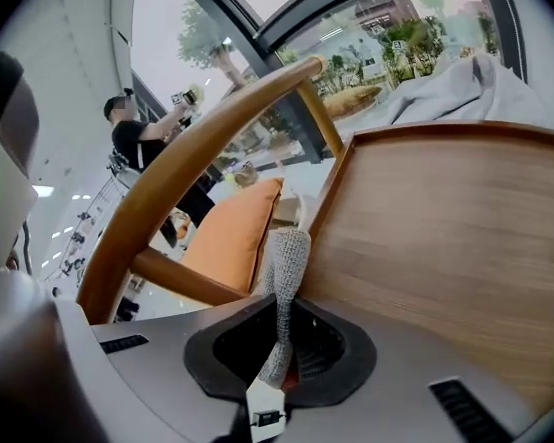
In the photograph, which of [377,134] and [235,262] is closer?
[377,134]

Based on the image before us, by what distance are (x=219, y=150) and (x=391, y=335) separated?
0.531ft

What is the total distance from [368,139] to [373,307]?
207 mm

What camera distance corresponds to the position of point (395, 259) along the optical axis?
91 millimetres

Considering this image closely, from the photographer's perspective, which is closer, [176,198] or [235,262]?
[176,198]

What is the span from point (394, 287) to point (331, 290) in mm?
46

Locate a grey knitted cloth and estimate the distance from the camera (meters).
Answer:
(287, 258), 0.100 meters

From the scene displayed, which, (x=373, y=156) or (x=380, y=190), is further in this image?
(x=373, y=156)

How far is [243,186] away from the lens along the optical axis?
1.100 metres

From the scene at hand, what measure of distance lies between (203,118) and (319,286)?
5.94 inches

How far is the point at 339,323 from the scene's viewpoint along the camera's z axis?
63mm

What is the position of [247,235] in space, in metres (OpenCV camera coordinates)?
(-0.087, 0.041, 0.441)

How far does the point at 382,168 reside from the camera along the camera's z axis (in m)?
0.141

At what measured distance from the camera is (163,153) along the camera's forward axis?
0.237 feet

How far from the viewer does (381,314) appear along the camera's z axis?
77 millimetres

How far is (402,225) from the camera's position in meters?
0.099

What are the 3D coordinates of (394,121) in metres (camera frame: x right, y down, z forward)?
(0.404, -0.348, 0.381)

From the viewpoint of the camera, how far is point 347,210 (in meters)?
0.142
